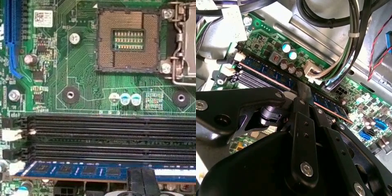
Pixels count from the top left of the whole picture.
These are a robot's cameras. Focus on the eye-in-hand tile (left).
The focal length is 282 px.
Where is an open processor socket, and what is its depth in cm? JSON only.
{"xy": [128, 40], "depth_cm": 18.7}
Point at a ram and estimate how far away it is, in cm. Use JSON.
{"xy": [106, 170], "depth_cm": 17.9}
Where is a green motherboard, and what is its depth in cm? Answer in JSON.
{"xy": [72, 69], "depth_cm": 19.0}
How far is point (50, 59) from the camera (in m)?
0.190
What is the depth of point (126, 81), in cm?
19.0
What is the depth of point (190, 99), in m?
0.189
